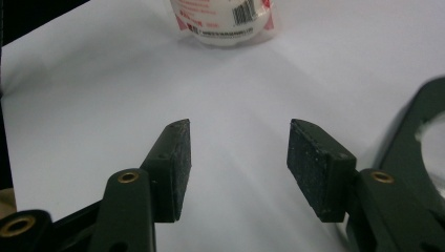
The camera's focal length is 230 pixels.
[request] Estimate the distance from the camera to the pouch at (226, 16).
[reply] around 215 mm
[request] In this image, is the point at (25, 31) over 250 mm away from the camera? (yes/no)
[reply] yes
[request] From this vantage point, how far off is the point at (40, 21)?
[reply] around 379 mm
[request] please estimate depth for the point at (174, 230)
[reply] around 168 mm
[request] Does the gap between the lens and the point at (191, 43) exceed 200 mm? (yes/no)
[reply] yes
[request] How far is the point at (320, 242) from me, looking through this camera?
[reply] around 145 mm
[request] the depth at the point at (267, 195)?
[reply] around 167 mm
